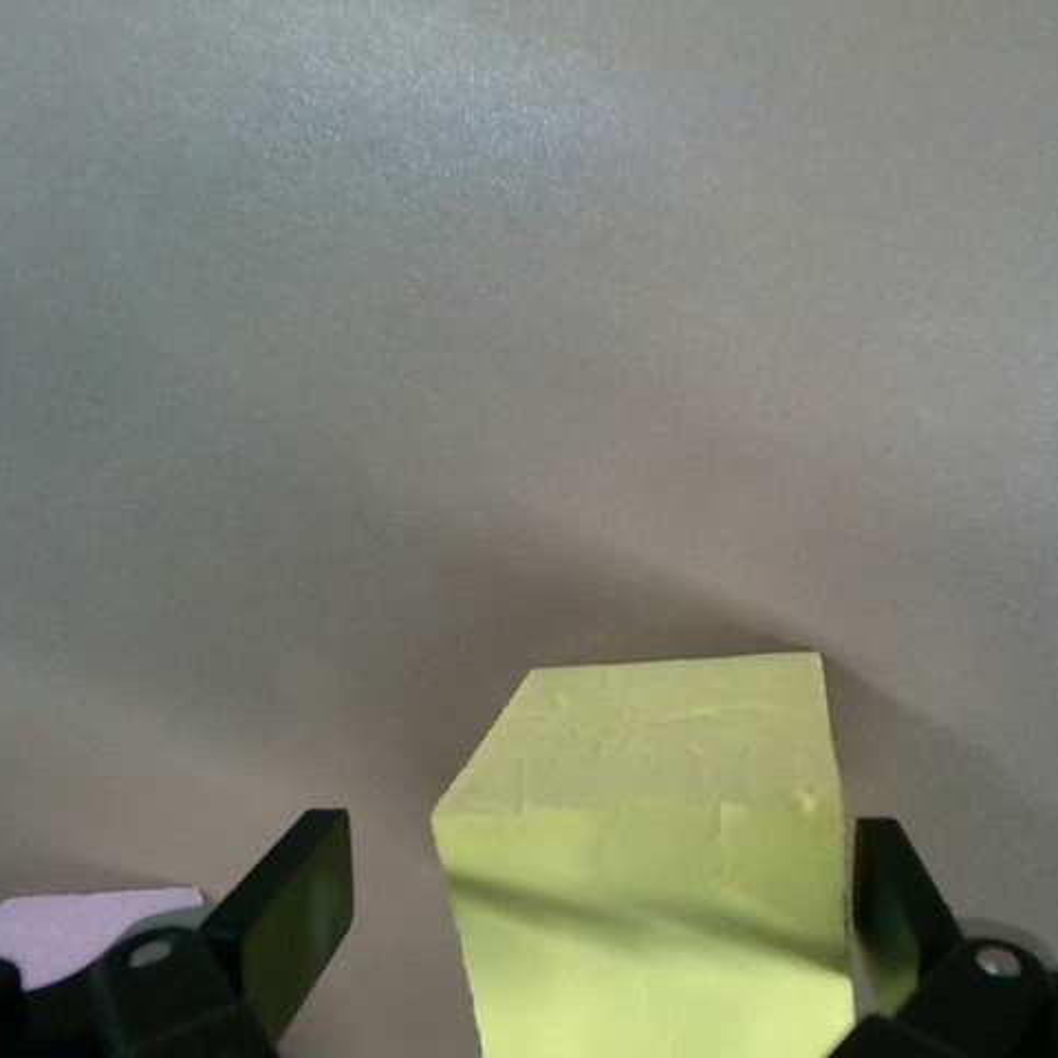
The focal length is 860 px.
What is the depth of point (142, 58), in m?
0.171
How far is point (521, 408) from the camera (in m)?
0.176
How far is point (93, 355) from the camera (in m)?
0.188
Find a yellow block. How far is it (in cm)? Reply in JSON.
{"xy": [638, 832], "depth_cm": 12.6}
